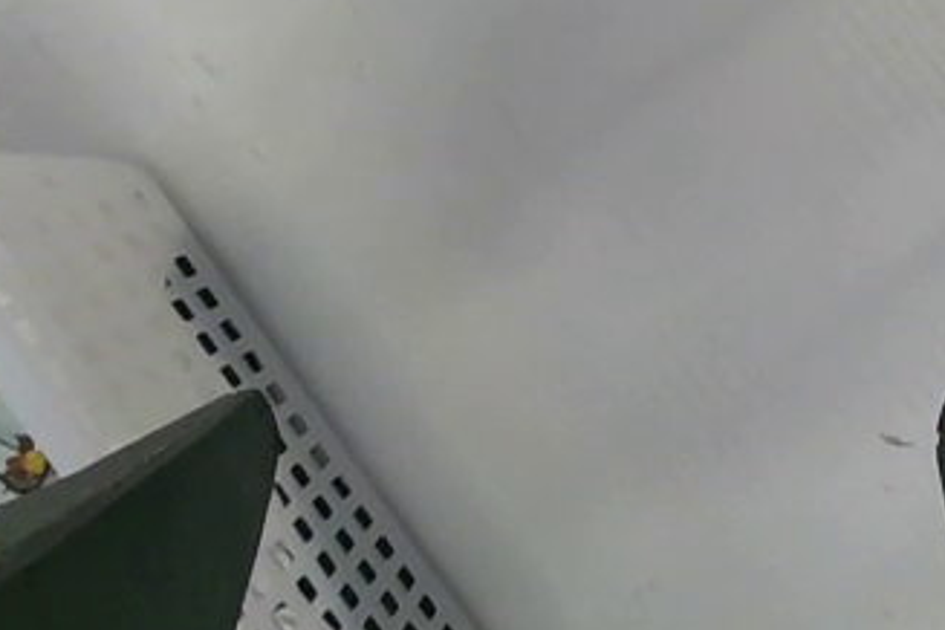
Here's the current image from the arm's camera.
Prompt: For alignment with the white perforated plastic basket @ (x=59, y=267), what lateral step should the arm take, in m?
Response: left: 0.125 m

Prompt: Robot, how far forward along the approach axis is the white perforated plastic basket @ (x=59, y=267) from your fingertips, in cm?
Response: about 8.5 cm

